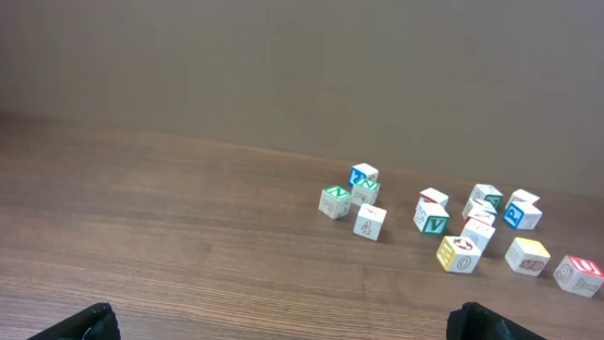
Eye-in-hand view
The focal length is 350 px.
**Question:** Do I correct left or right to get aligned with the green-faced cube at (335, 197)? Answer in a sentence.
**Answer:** To bring the tool in line with the green-faced cube at (335, 197), nudge it right.

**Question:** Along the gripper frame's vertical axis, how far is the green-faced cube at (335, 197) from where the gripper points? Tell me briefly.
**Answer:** The gripper should go 12.4 cm down.

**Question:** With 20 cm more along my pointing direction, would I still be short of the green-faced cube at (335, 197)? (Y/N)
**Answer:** Y

